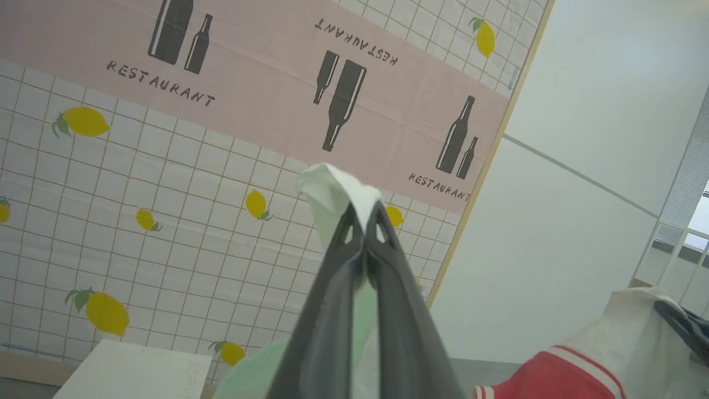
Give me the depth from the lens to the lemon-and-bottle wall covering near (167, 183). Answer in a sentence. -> That's 48.1 centimetres.
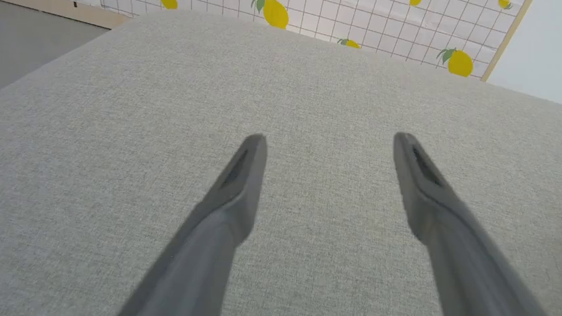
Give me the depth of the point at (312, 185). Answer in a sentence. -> That's 24.9 centimetres.
